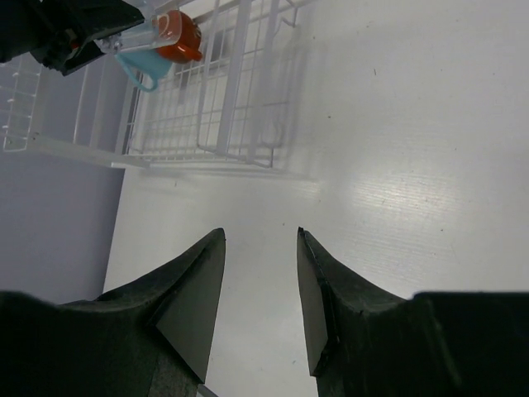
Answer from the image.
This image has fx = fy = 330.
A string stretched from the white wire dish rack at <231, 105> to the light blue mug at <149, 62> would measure 28 cm.
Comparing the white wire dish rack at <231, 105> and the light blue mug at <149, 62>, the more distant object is the light blue mug.
